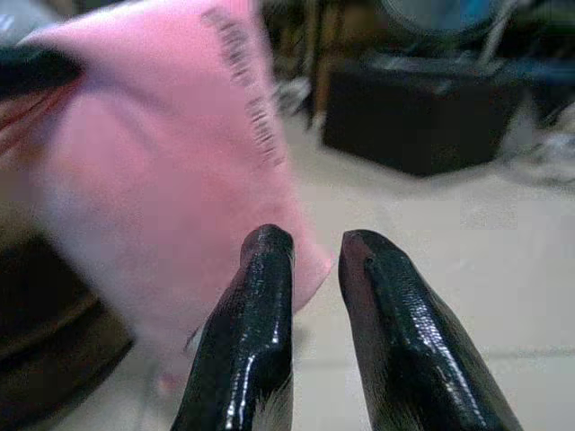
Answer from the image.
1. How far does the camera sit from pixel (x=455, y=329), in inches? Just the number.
2.4
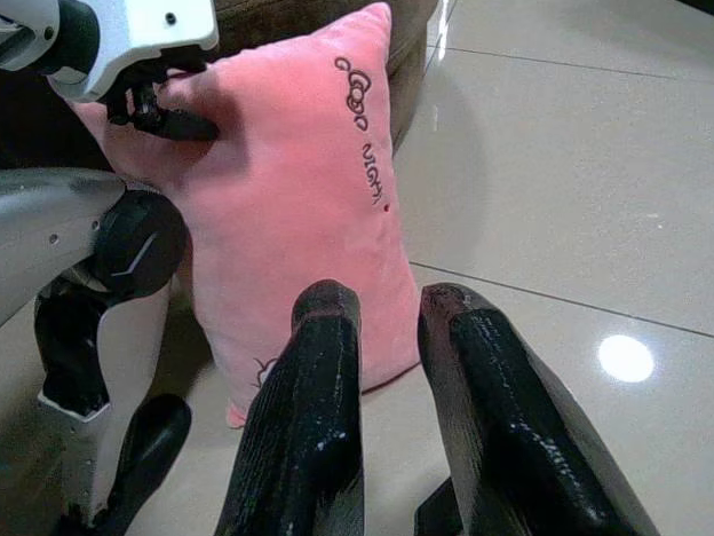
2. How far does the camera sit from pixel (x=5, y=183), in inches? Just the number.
10.9
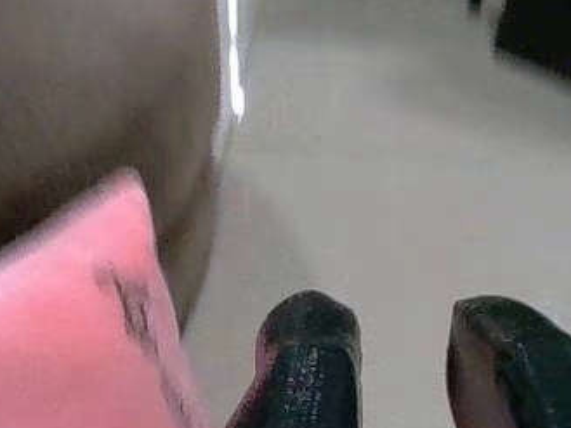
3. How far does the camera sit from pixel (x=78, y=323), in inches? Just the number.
15.2
